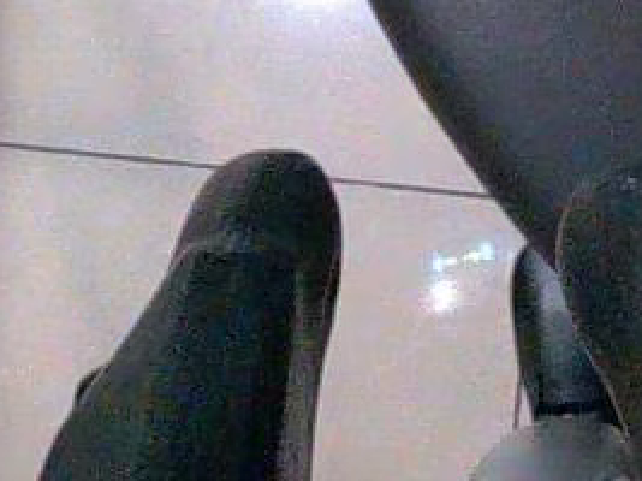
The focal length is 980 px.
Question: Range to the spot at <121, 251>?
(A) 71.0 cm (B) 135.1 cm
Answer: A

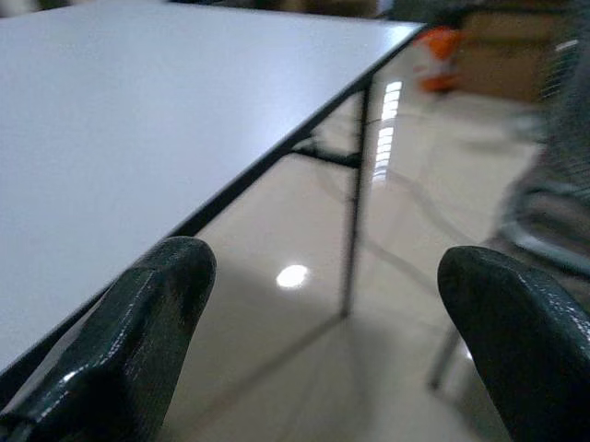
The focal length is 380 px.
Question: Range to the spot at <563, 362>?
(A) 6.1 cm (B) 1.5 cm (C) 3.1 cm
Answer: A

